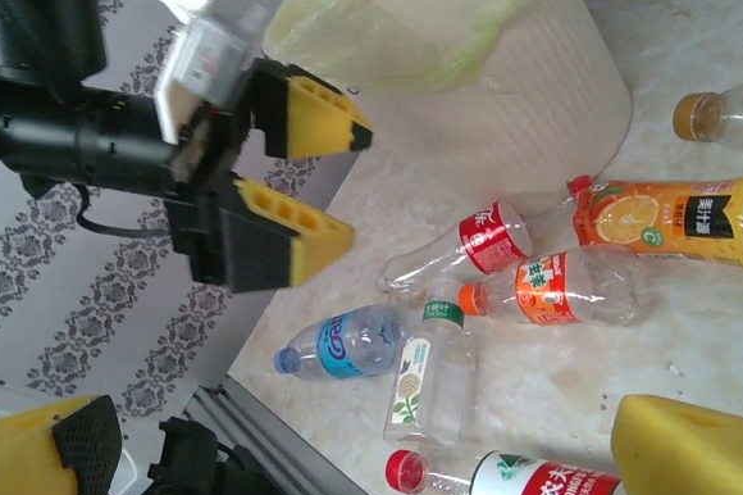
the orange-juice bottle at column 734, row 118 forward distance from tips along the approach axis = 11.9 inches
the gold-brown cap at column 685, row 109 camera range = 16.3 inches
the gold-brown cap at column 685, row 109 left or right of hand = Right
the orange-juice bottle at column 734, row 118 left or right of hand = Right
